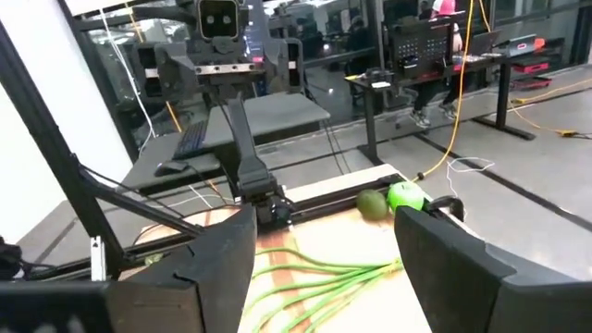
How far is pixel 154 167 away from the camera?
3.627 feet

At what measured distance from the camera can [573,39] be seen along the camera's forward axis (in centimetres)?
442.6

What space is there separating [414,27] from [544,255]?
1720 mm

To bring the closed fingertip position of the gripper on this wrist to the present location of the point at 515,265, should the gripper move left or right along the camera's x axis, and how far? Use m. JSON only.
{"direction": "right", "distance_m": 0.035}

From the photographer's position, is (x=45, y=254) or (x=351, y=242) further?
(x=45, y=254)

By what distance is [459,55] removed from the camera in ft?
8.175

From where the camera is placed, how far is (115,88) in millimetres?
3291

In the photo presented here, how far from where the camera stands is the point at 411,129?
3.549 meters

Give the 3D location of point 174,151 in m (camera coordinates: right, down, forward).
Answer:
(-0.531, -0.062, 1.244)

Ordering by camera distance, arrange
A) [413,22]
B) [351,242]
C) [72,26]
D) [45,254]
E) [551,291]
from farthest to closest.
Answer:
[72,26]
[45,254]
[413,22]
[351,242]
[551,291]

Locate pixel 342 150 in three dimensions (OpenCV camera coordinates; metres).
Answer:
(0.456, -0.175, 3.306)

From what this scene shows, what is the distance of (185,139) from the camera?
1.294 metres

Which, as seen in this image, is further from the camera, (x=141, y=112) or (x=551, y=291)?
(x=141, y=112)

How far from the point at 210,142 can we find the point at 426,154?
2436 millimetres

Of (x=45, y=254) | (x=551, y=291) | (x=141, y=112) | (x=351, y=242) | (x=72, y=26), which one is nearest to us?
(x=551, y=291)

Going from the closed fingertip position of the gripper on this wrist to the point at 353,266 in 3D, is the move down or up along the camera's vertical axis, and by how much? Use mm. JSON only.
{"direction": "down", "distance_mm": 175}

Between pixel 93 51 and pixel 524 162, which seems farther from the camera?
pixel 93 51

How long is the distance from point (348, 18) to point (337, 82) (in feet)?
2.475

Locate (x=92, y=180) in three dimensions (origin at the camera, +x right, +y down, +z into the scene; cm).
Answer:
(-43.5, 3.1, 61.6)

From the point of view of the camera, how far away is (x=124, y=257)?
0.696m

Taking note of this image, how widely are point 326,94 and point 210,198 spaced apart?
6.485 feet

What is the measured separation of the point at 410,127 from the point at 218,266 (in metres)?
3.775

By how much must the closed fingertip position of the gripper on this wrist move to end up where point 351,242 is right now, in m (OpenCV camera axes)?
(0.097, 0.148, 0.539)

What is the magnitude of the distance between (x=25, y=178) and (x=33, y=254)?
26.45 inches

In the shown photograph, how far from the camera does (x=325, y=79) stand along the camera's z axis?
3723 millimetres

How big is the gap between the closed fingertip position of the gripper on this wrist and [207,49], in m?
0.337

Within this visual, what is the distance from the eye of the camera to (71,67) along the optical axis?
2850mm
